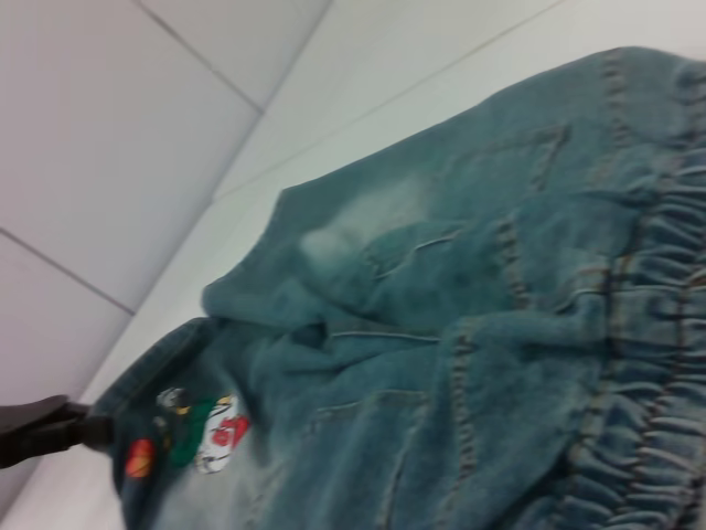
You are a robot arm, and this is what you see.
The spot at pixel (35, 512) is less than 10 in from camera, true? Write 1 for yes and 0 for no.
0

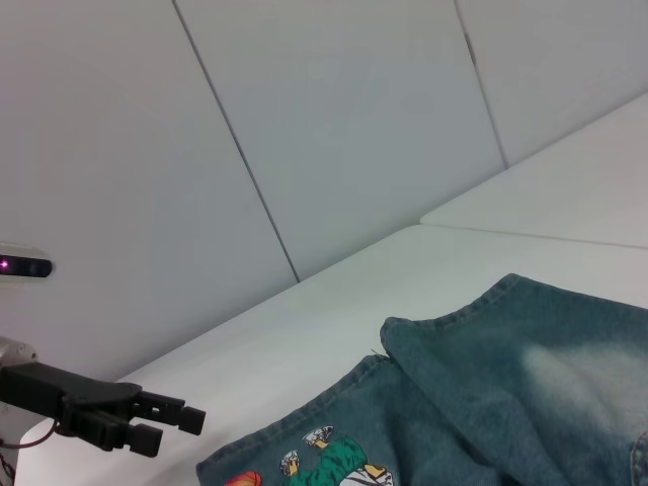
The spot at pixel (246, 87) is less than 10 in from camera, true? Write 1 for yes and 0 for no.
0

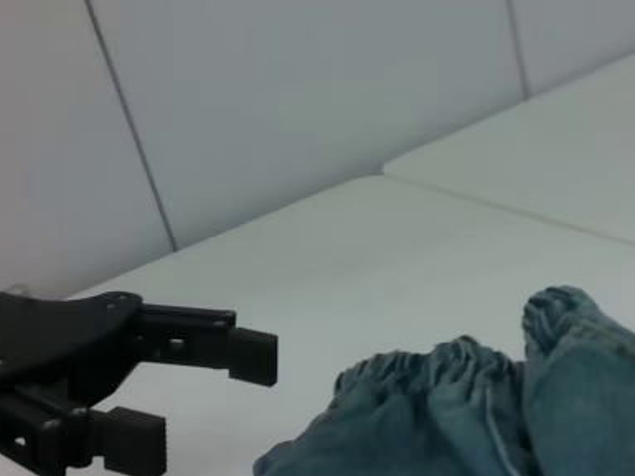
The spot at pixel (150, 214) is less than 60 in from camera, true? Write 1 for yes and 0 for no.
1

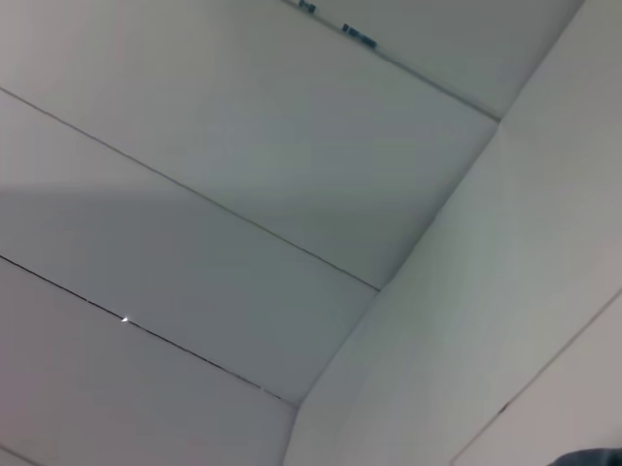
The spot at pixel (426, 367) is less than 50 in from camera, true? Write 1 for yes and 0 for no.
1

